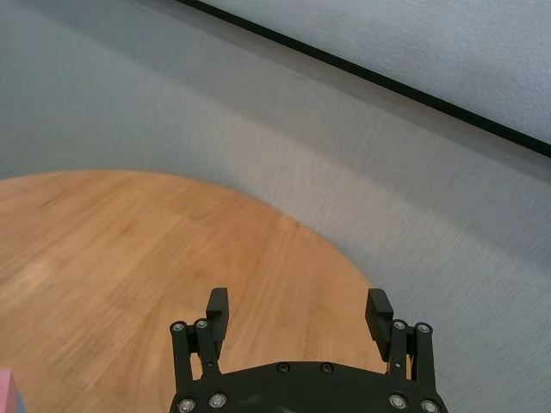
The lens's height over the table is 29.9 centimetres.
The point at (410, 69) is 26.5 centimetres above the table.
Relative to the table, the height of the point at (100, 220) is 0.0 centimetres.
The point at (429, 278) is 2.6 centimetres above the table.
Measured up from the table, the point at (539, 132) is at 25.6 centimetres.
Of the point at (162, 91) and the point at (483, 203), the point at (483, 203) is higher.
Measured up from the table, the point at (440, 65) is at 28.0 centimetres.
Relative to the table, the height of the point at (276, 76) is 19.5 centimetres.
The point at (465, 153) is 20.3 centimetres above the table.
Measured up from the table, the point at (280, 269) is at 0.0 centimetres.
